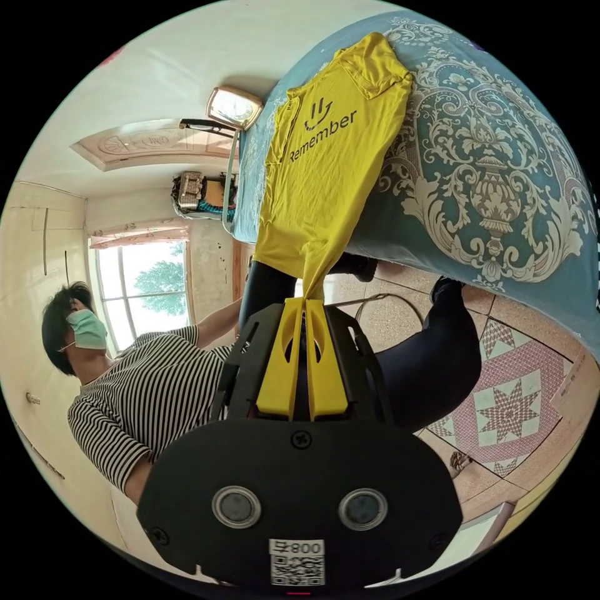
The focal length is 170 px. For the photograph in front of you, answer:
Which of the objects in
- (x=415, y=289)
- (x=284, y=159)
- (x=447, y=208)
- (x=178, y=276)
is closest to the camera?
(x=447, y=208)

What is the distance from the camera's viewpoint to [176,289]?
140.14 inches

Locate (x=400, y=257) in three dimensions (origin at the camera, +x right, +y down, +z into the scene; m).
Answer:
(0.214, -0.100, 0.341)

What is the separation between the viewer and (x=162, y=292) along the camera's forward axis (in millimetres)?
3426

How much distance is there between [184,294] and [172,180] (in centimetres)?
255.2

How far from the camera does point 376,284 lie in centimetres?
106.3

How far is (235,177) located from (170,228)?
5.745ft

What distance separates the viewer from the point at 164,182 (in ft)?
7.151

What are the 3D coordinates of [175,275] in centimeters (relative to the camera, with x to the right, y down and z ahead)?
(-297.7, -64.8, 342.9)

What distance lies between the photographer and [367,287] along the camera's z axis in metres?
1.126

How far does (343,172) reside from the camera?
1.201ft

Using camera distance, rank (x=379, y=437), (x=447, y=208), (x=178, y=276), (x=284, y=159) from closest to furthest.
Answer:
(x=379, y=437) → (x=447, y=208) → (x=284, y=159) → (x=178, y=276)

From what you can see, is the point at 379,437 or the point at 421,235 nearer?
the point at 379,437

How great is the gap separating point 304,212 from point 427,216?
392mm

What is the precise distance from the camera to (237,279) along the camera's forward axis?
4.097m

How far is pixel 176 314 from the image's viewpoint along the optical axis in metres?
3.756

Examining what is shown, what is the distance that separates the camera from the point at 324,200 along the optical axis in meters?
0.438

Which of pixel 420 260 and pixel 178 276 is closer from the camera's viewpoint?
pixel 420 260

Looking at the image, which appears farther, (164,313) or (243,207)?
(164,313)

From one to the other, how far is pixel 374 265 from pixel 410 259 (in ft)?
2.342

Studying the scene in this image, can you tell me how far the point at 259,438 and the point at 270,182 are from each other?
0.944 m

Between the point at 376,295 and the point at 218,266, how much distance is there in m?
3.669

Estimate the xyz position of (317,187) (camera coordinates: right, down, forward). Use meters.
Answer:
(0.044, -0.349, 0.460)
